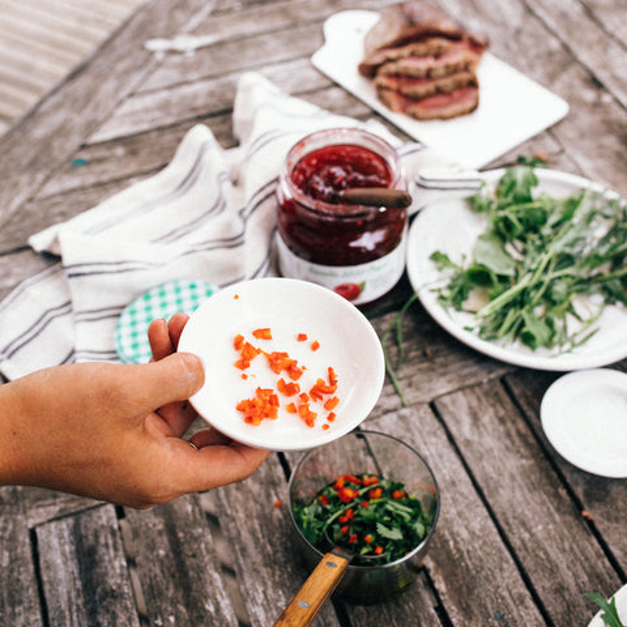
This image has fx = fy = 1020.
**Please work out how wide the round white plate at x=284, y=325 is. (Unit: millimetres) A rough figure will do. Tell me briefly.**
It measures about 109 mm.

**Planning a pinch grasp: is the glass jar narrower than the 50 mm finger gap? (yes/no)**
No.

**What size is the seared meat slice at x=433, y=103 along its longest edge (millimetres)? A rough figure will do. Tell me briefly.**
Roughly 82 mm at its longest.

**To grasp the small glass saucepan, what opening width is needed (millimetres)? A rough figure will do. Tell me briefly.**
Something like 96 mm.

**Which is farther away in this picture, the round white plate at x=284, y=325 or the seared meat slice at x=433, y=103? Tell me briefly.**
It would be the seared meat slice.

